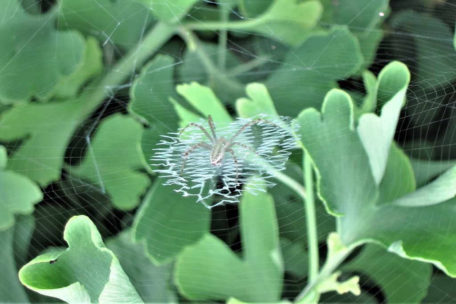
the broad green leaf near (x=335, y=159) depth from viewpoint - 149 millimetres.
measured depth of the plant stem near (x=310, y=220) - 163 millimetres.
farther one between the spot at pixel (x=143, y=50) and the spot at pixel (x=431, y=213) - The spot at pixel (x=143, y=50).
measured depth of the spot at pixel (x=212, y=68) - 178 millimetres.
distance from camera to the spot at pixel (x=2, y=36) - 163 millimetres.
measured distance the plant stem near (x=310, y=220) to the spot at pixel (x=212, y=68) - 62 millimetres.
